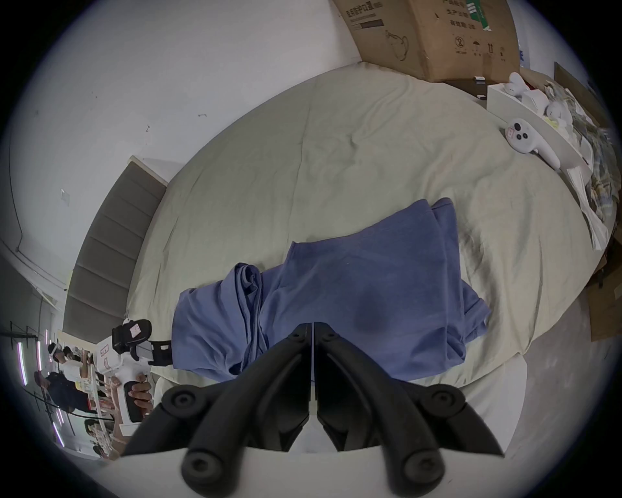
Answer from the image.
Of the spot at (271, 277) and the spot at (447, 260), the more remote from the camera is the spot at (271, 277).
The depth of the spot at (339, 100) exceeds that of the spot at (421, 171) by 19.5 cm.
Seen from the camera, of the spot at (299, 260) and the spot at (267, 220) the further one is the spot at (267, 220).
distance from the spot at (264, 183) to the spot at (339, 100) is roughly 34.3 cm
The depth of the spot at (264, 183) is 35.3 cm.
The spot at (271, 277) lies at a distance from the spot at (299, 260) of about 4.5 cm.
